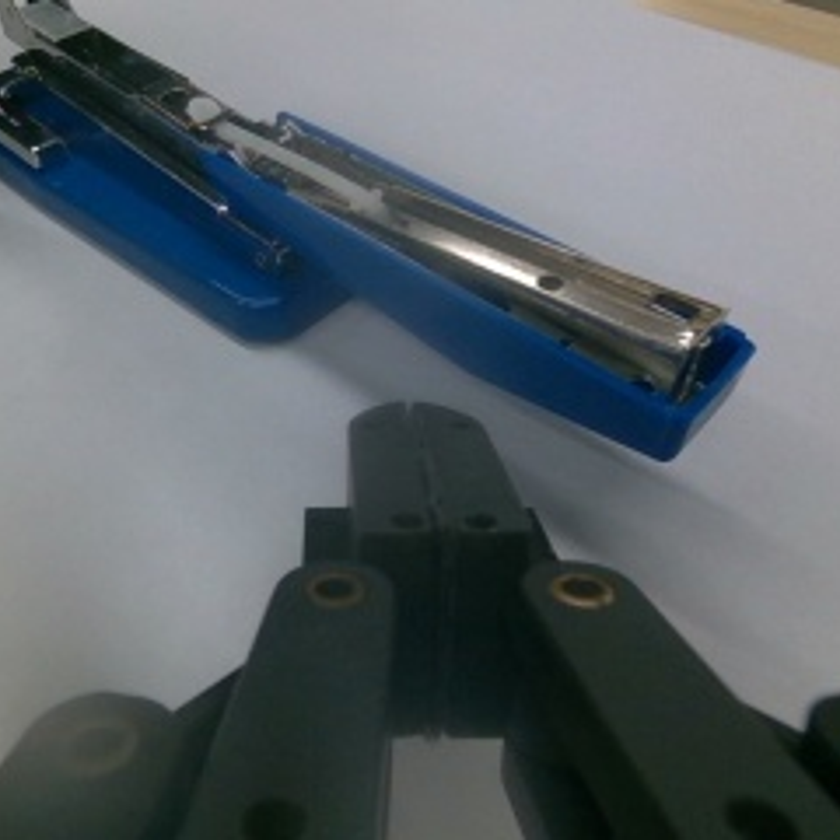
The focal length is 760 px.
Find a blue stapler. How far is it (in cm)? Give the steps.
Position in the image: (267, 218)
Opposite edges: (305, 326), (384, 157)
Apparent span = sqrt((384 - 305)^2 + (326 - 157)^2) = 187 px
Actual span ≈ 4.0 cm
Depth = focal length * actual span / apparent span = 760 * 4.0 / 187 = 16.3 cm
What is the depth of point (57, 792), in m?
0.049
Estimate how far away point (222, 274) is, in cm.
17.0
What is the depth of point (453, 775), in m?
0.112
